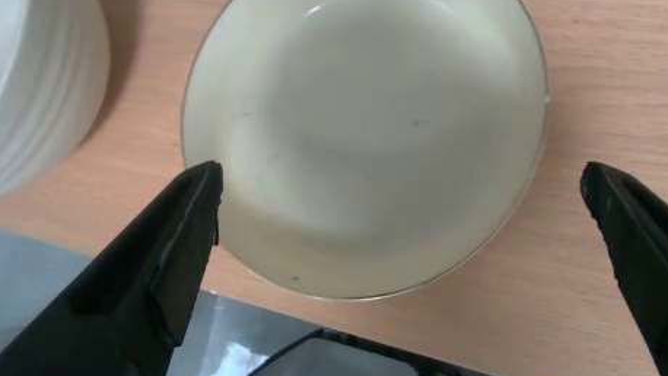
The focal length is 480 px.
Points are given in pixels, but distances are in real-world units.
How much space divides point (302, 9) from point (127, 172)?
121 mm

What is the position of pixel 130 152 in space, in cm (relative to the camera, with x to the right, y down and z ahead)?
(-10.0, -1.8, 24.5)

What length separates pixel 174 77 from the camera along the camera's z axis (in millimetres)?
237

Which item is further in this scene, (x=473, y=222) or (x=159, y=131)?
(x=159, y=131)

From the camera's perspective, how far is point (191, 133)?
0.19 metres

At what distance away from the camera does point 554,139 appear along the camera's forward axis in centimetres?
17.3

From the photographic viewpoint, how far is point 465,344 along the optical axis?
0.592 feet

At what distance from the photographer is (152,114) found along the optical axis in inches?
9.50

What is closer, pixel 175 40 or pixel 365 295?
pixel 365 295

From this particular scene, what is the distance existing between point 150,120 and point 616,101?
206 millimetres

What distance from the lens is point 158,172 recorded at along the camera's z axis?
23.9 centimetres

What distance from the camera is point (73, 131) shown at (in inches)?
8.67

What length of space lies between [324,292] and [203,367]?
3.325ft

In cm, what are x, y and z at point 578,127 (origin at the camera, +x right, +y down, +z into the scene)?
(9.0, -2.2, 17.0)

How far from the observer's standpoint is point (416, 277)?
0.16m

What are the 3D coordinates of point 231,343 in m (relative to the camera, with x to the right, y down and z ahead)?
(-0.218, 0.331, 1.040)

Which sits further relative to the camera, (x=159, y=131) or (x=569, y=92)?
(x=159, y=131)

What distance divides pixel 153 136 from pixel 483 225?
167mm

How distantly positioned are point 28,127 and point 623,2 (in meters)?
0.23

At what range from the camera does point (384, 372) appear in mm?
755

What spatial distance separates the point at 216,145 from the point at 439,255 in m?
0.10
